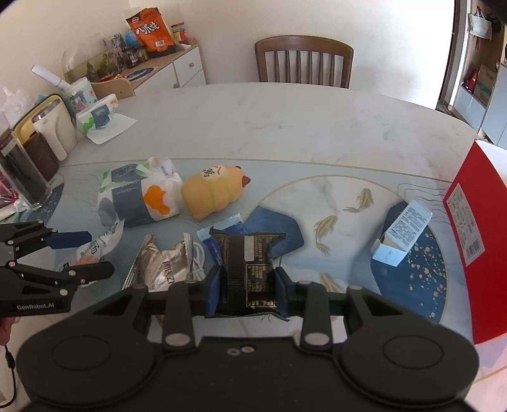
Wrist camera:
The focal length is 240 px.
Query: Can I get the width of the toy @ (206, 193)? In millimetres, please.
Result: About 46 mm
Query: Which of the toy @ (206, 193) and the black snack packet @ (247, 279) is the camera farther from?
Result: The toy
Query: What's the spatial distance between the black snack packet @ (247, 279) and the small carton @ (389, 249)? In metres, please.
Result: About 0.154 m
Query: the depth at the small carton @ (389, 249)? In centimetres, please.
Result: About 19.9 cm
